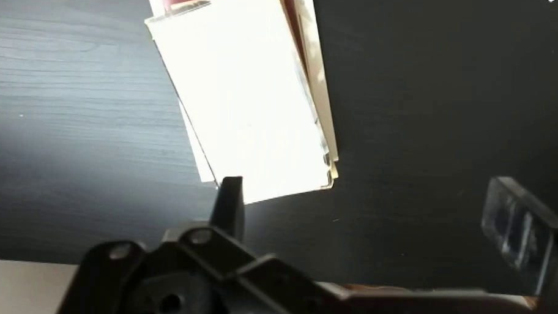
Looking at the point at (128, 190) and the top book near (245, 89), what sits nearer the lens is the top book near (245, 89).
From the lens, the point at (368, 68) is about thirty-nine centimetres away.
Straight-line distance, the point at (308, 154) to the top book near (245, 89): eight centimetres.
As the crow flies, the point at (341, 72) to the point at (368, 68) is two centimetres.
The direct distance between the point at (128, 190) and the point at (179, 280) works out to thirty-seven centimetres.
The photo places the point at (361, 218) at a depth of forty-six centimetres.
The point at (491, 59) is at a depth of thirty-nine centimetres.
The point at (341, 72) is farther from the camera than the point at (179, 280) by twenty-eight centimetres.
